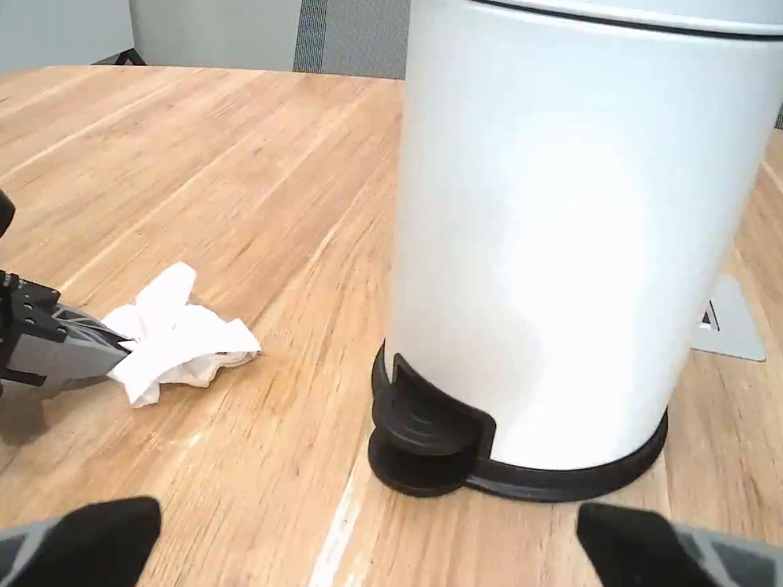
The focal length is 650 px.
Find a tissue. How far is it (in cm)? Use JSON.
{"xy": [180, 344], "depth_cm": 39.6}
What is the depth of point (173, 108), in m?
0.843
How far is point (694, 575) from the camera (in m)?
0.080
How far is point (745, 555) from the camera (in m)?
0.080
